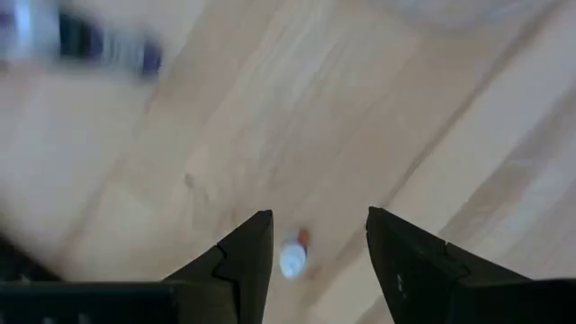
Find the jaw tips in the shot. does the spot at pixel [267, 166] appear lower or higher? Higher.
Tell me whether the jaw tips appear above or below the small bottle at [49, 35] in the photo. Below.
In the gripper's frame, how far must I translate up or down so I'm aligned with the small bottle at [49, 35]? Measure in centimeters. Up 6.6 cm.
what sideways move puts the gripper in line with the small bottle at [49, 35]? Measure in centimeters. Left 12.4 cm.
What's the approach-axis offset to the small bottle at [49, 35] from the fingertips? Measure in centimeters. 5.1 cm.
